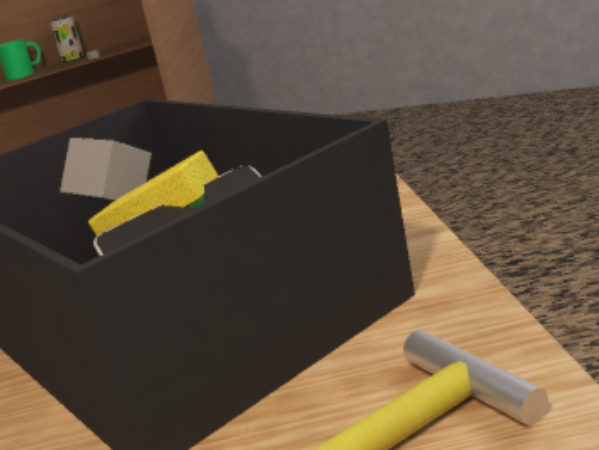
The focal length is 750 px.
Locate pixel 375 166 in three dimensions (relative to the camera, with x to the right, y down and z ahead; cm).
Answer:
(6.3, -5.0, 63.9)

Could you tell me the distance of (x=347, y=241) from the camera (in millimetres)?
633

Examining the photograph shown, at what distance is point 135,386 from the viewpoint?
51.6 cm

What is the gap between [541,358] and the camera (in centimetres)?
59.0

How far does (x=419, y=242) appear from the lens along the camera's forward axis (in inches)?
31.54

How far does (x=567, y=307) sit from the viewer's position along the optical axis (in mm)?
2043

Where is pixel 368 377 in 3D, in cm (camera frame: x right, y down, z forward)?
(5.3, 12.0, 60.4)

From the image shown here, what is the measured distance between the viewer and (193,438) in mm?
560

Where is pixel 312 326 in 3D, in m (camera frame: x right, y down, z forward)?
(0.009, 0.083, 0.623)

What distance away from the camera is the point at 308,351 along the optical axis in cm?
62.6

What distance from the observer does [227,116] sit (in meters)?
0.798

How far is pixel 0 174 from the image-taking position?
2.661ft
